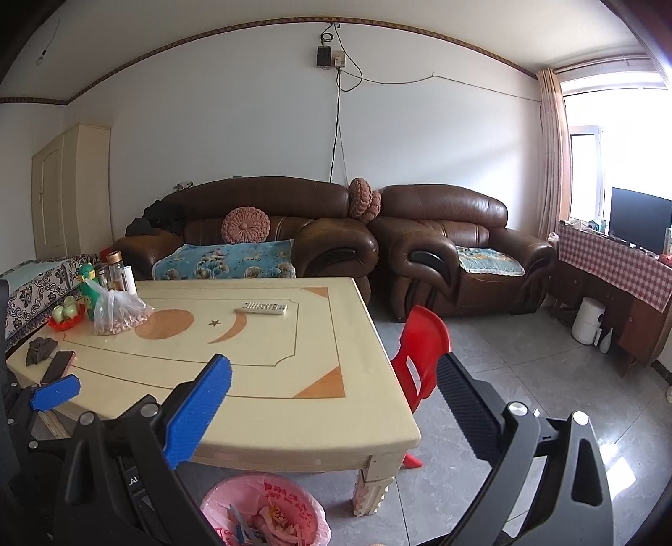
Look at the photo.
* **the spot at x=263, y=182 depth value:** 1.90m
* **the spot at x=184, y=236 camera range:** 1.82m
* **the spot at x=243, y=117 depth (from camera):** 1.85m
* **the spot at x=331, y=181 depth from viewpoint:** 2.12m
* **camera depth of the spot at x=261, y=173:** 2.05m
